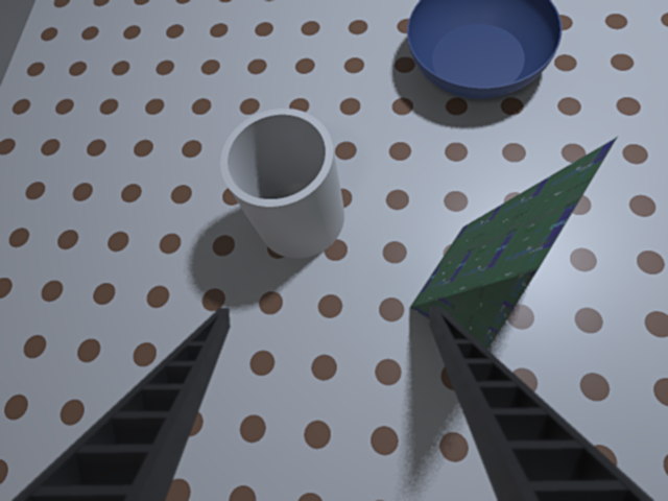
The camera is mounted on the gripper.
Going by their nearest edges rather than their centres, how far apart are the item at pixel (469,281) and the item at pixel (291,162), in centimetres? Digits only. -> 7.8
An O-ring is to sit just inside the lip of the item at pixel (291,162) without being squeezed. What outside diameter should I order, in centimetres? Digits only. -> 6.6
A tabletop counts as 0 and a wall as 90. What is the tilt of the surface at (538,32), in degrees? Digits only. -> 51
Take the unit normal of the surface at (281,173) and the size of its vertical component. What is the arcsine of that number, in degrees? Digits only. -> 2
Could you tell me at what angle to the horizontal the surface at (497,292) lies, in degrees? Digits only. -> 90
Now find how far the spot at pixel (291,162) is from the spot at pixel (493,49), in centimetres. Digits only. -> 21.3
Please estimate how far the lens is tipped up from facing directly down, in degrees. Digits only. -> 24
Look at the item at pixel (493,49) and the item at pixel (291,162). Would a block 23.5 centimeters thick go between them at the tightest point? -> nope
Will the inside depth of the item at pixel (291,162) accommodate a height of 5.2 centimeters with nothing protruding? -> yep
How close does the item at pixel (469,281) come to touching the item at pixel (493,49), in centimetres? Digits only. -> 10.6
